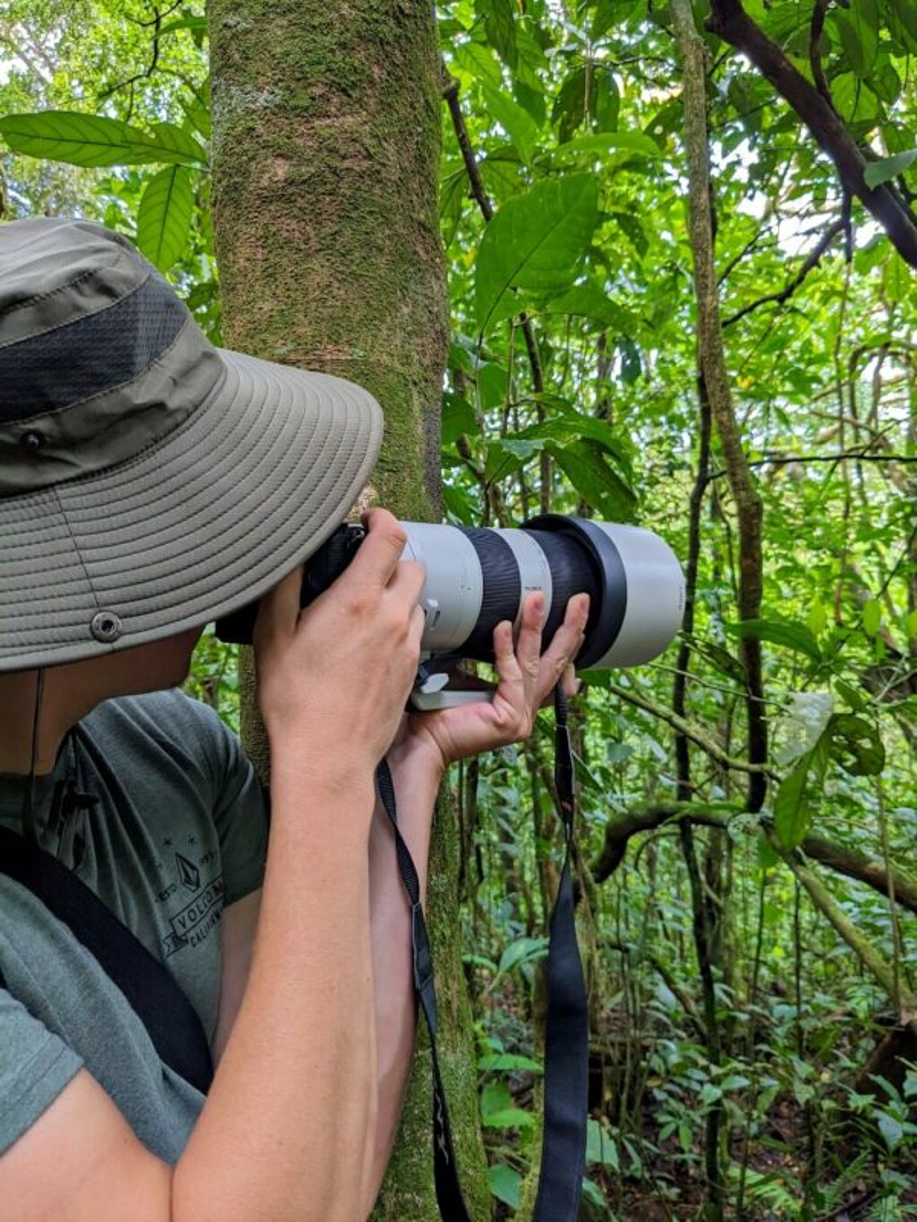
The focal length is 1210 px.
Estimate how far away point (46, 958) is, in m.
0.70
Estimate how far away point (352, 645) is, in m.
0.78
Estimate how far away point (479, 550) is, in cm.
92.3
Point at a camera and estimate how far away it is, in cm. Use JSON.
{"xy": [511, 573], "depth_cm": 93.5}
